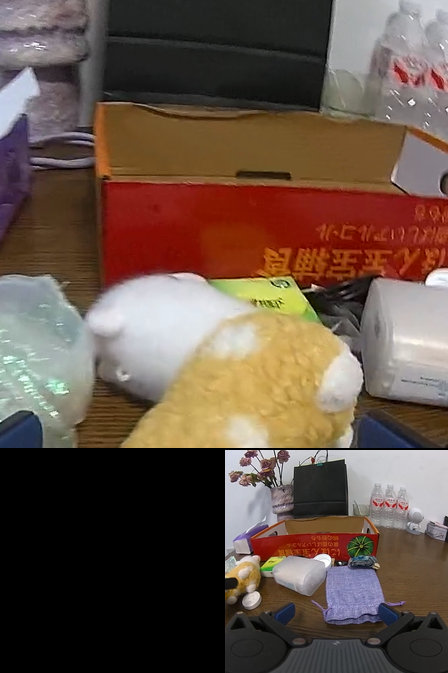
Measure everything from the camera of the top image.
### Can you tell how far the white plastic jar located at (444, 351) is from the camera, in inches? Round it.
8 inches

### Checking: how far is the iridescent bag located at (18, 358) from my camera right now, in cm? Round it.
15 centimetres

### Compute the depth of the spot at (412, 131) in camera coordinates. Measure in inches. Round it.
20 inches

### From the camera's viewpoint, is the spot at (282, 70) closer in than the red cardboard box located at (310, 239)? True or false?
false

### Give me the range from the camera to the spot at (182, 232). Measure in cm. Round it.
26 centimetres

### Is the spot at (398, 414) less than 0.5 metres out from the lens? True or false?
true

